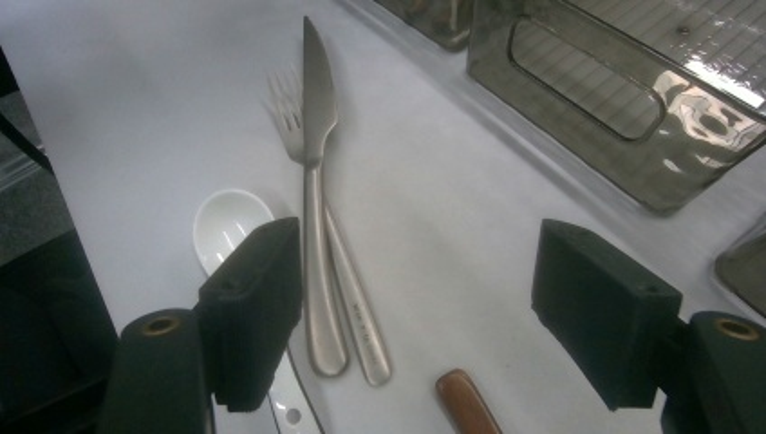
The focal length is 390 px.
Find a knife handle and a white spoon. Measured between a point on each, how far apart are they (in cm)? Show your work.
Knife handle: at (367, 340), depth ~ 18.6 cm
White spoon: at (232, 212), depth ~ 20.5 cm
Gap in the image plane ~ 9.4 cm
Depth gap = 20.5 - 18.6 = 1.9 cm
Distance = sqrt(gap in the image plane**2 + depth gap**2) = sqrt(9.4**2 + 1.9**2) = 9.6 cm
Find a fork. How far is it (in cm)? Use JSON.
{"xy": [282, 84], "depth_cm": 27.0}
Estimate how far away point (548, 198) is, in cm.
21.5
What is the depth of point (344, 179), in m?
0.231
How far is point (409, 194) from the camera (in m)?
0.223
